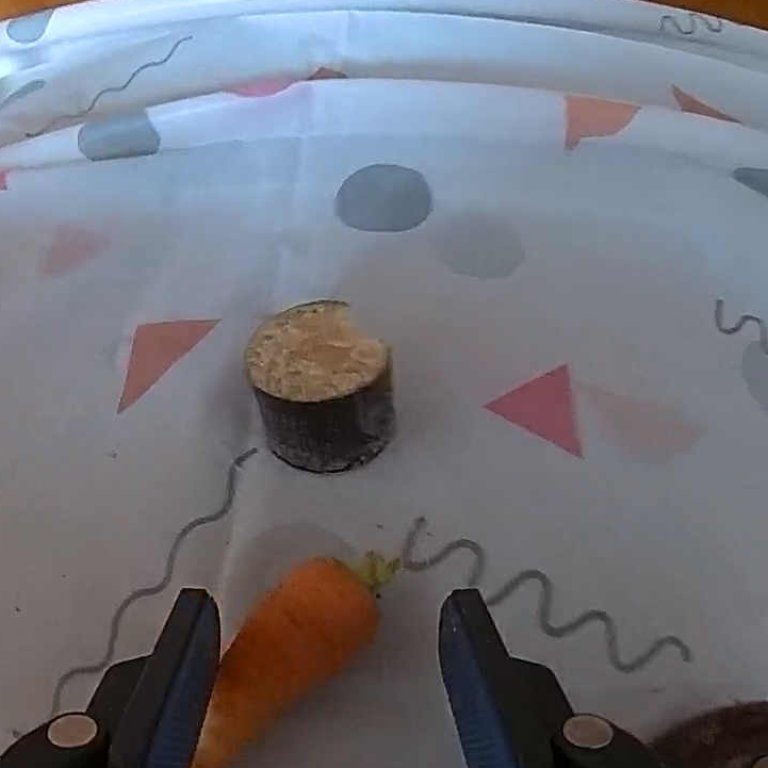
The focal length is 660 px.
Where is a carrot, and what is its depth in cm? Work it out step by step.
Location: (295, 658)
Edge pixels: (242, 618), (310, 692)
Size in pixels = √((310 − 242)² + (692 − 618)²) = 100 px
True size ≈ 1.9 cm
Depth = focal length × true size / size in pixels = 660 × 1.9 / 100 = 12.5 cm
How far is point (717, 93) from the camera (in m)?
0.22
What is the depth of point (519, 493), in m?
0.15
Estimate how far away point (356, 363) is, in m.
0.14
